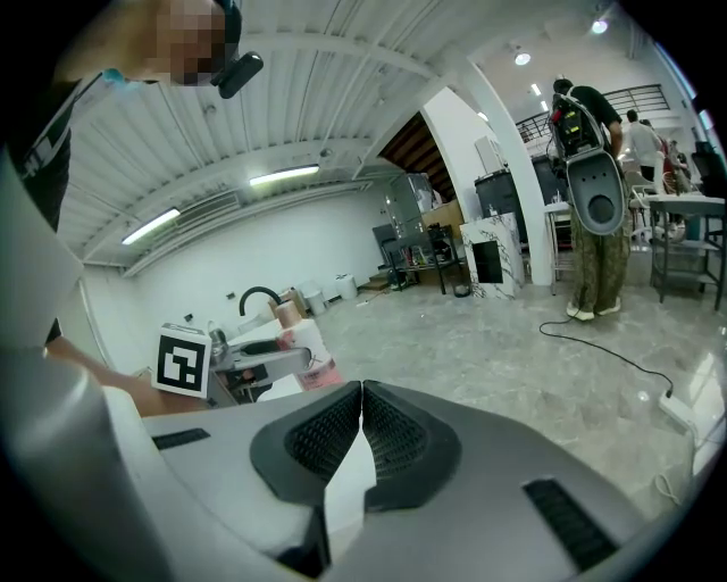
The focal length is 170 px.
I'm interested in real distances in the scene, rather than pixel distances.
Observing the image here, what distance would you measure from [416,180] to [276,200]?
9.158ft

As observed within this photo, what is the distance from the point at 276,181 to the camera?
2916mm

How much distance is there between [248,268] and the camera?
3267mm

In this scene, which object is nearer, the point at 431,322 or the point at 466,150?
the point at 431,322

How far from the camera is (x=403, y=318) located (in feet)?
6.37

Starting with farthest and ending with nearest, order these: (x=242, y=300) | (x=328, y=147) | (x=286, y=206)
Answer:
1. (x=286, y=206)
2. (x=328, y=147)
3. (x=242, y=300)

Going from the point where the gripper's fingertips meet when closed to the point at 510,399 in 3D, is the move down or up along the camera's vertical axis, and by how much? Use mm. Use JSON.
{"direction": "down", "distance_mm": 471}

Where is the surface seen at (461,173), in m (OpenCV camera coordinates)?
(1.425, -1.741, 2.016)

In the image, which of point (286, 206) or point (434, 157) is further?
point (286, 206)

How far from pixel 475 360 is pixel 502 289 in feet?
3.03

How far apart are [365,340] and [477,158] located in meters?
3.58

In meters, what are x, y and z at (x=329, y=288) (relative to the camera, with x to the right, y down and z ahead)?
(-0.826, -0.102, 4.092)

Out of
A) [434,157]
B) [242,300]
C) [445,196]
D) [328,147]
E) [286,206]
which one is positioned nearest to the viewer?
[242,300]

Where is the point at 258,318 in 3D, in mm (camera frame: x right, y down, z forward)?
(-2064, 517, 3027)

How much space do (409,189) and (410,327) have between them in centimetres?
250.9

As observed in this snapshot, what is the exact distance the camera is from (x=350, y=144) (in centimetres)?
249.7

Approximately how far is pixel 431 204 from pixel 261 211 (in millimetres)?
3505

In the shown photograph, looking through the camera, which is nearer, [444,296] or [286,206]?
[444,296]

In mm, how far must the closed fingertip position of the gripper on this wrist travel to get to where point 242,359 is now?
187

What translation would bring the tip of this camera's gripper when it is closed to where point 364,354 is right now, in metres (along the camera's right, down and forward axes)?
(0.006, 0.524, 1.445)

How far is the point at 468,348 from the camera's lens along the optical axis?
1.09 m

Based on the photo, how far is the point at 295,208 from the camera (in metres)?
3.61

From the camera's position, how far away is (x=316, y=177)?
3393 mm

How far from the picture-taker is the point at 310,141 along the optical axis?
7.140ft

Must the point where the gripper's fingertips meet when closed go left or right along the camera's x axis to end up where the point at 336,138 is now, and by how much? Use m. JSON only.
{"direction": "left", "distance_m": 0.463}

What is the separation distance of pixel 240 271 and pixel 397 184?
3678 mm

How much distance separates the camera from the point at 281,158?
2121 mm
